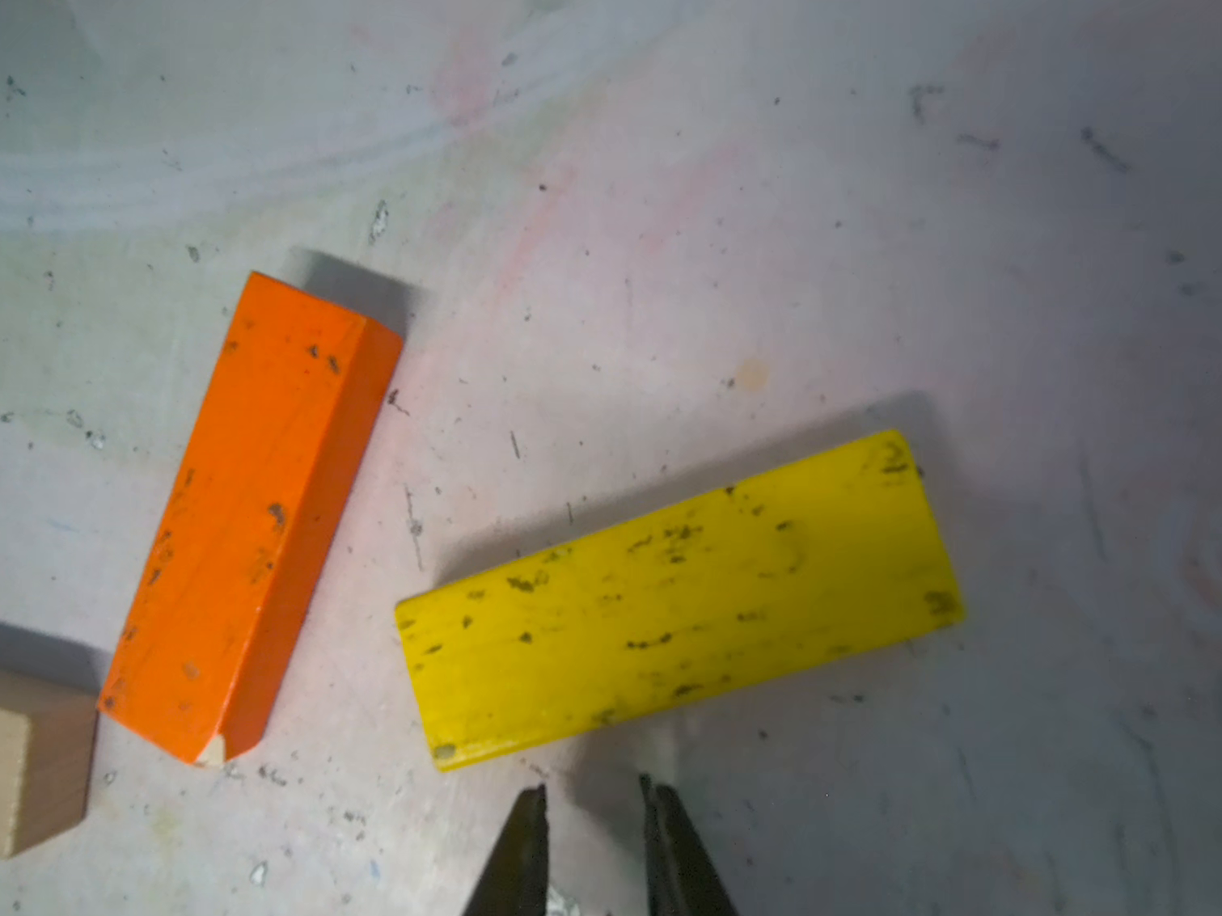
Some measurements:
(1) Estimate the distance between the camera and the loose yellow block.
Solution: About 9.0 centimetres.
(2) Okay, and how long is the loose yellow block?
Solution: About 9.0 centimetres.
